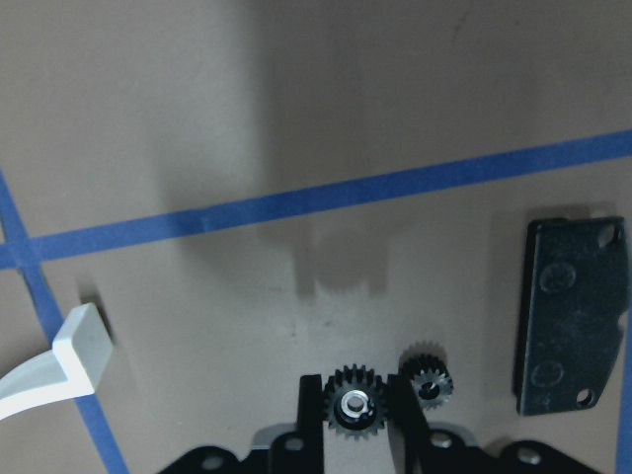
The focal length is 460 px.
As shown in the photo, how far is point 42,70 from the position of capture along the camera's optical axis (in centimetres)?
15.3

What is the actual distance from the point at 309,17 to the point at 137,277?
11.6 centimetres

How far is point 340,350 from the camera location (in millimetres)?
198

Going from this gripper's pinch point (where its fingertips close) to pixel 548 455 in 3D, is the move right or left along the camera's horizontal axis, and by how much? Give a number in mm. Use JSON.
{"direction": "right", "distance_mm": 40}

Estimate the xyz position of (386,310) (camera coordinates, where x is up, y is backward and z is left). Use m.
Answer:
(-0.030, -0.192, -0.028)

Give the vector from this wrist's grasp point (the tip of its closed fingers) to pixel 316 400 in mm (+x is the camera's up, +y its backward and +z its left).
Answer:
(10, 26, 13)

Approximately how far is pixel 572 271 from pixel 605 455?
0.381ft

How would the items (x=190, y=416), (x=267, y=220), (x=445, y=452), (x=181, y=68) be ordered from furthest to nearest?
(x=190, y=416), (x=267, y=220), (x=181, y=68), (x=445, y=452)

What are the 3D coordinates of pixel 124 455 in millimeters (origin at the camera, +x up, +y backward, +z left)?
(-101, -213, 90)

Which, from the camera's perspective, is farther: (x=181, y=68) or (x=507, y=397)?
(x=507, y=397)

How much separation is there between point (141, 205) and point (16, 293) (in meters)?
0.065

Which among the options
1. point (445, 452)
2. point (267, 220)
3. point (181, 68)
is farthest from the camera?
point (267, 220)

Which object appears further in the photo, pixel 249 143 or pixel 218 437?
pixel 218 437

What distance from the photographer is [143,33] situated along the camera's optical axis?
0.494 feet

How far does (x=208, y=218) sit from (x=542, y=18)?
0.137m

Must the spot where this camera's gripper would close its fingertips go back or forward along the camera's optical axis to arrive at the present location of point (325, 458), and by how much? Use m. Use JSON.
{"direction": "back", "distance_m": 0.054}

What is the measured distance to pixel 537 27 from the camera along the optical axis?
0.155 meters

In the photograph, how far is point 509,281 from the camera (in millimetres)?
189

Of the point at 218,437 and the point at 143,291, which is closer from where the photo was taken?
the point at 143,291

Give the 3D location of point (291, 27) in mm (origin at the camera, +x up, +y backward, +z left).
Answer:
(70, -152, 9)

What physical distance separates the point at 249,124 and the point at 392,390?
102mm

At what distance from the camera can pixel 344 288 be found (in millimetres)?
187

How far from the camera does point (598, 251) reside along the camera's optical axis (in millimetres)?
175

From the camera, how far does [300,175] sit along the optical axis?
17.0cm

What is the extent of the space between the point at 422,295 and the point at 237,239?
79mm

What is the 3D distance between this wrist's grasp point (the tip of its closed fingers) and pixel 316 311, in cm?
4.3

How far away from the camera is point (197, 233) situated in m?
0.176
